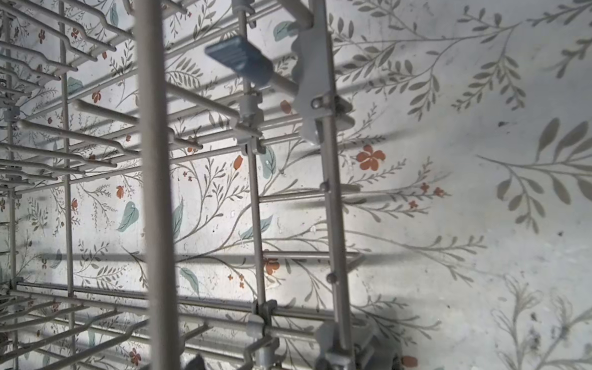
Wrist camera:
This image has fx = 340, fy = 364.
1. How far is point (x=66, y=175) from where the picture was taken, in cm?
32.7
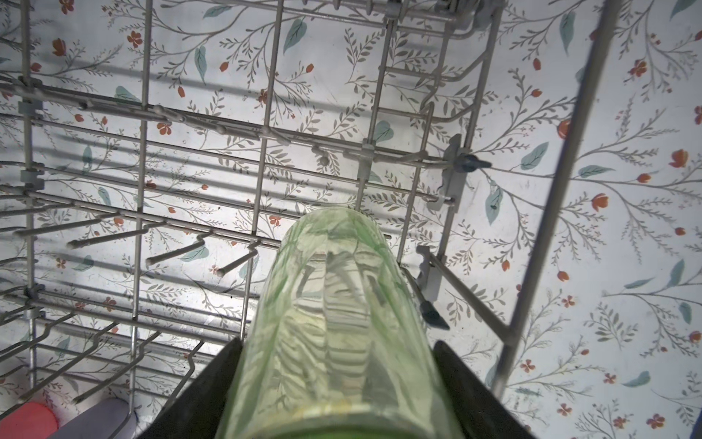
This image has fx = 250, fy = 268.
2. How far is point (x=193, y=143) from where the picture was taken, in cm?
24.7
